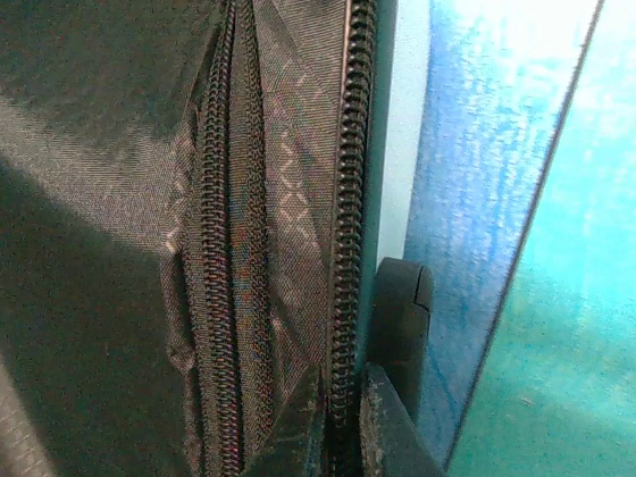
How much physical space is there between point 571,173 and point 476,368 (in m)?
0.09

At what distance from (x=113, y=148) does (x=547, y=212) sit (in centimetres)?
17.7

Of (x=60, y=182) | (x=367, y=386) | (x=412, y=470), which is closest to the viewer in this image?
(x=412, y=470)

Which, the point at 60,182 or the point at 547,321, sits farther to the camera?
the point at 60,182

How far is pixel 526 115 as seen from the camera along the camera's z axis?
0.16 meters

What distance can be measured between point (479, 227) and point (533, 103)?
0.05m

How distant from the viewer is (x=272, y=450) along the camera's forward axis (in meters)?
0.06

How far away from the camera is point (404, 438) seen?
63 millimetres

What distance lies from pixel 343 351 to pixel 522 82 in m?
0.12

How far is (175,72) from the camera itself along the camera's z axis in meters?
0.18

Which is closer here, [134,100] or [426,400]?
[134,100]

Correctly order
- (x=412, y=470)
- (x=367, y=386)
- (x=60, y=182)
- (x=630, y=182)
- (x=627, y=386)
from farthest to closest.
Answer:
(x=60, y=182) > (x=627, y=386) > (x=630, y=182) > (x=367, y=386) > (x=412, y=470)

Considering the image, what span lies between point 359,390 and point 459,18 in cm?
13.8

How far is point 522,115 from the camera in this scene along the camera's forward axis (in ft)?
0.51

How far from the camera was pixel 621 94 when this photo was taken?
0.467 feet

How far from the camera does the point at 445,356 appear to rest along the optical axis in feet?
0.66

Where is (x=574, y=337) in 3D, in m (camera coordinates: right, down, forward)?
(0.103, 0.040, 0.173)

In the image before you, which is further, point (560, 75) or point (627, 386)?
point (627, 386)

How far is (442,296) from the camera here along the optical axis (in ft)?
0.63

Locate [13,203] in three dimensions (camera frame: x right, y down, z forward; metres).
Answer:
(-0.139, -0.016, 0.207)

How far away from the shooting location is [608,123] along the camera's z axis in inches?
5.76

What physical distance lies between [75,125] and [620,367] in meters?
0.25

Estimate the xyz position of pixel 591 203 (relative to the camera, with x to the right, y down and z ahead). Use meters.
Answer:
(0.099, -0.013, 0.156)
